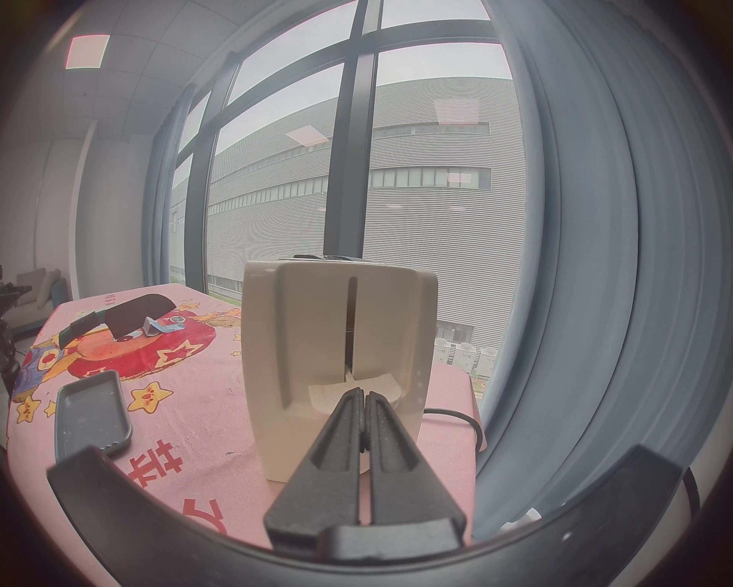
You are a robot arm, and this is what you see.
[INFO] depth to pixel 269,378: 0.092 m
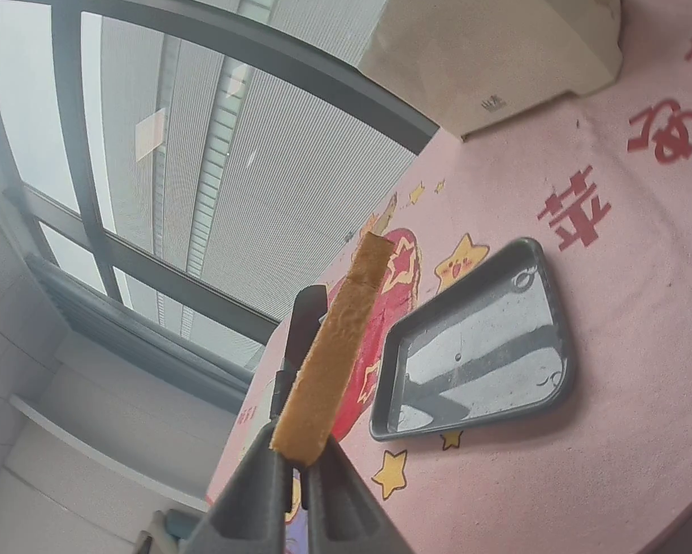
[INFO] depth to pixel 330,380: 0.073 m
